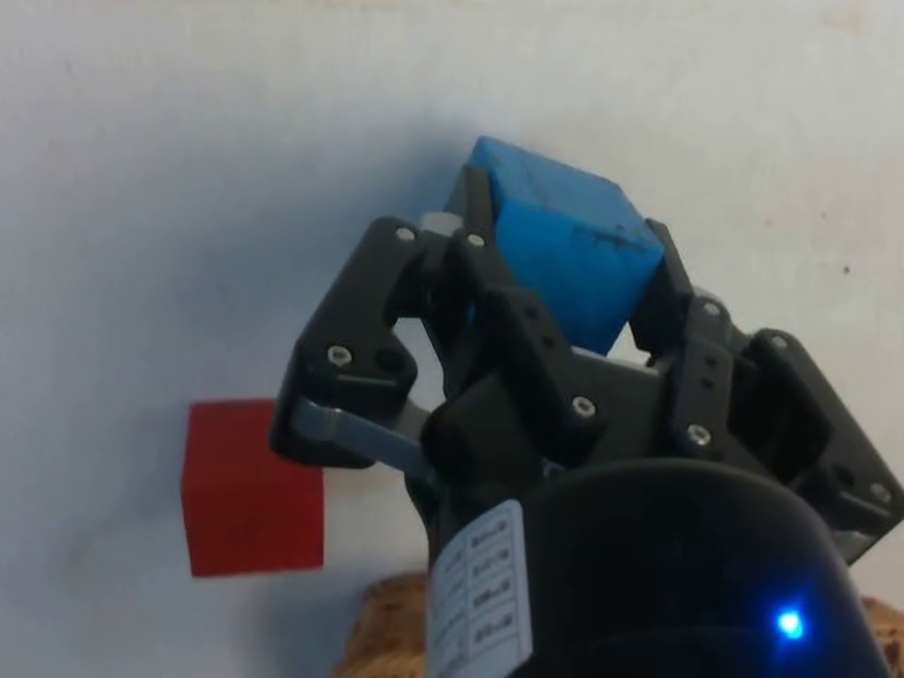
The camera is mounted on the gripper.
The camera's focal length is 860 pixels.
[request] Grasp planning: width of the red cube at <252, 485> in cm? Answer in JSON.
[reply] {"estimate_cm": 5}
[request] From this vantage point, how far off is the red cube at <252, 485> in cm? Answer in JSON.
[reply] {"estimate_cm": 30}
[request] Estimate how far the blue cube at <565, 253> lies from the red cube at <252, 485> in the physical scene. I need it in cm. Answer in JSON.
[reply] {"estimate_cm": 15}
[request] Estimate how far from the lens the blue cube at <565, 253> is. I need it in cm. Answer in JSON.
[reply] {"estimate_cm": 21}
